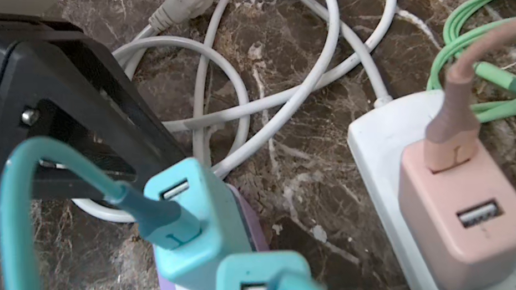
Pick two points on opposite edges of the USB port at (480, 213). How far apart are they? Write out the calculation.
Real size: about 1.2 cm
Endpoints: (460, 221), (499, 206)
Size in the image = sqrt((499 - 460)^2 + (221 - 206)^2) = 42 px
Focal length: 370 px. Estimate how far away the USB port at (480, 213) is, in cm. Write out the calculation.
Depth = focal length * real size / size in the image = 370 * 1.2 / 42 = 10.6 cm
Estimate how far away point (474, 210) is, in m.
0.112
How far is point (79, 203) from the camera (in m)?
0.236
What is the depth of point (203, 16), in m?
0.316
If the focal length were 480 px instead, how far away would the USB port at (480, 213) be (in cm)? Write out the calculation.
Depth = focal length * real size / size in the image = 480 * 1.2 / 42 = 13.7 cm
